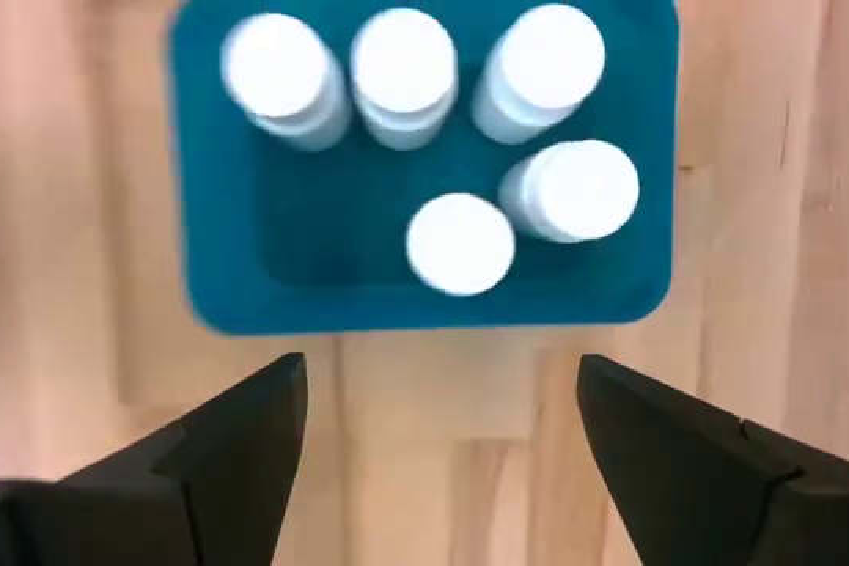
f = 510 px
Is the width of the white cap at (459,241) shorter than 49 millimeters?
yes
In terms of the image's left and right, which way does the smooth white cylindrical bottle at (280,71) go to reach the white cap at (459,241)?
right
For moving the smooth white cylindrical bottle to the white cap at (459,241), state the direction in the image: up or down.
down
